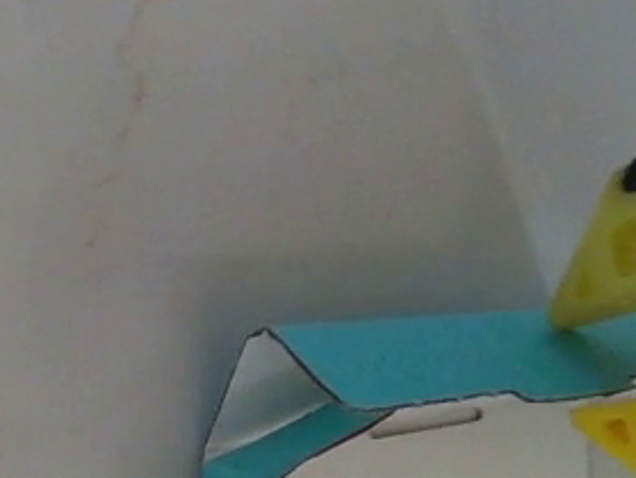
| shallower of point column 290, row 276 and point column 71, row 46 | Point column 71, row 46. |
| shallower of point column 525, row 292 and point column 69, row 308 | Point column 69, row 308. |
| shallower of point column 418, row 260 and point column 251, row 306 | Point column 251, row 306. |
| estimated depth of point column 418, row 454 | 212 mm. |
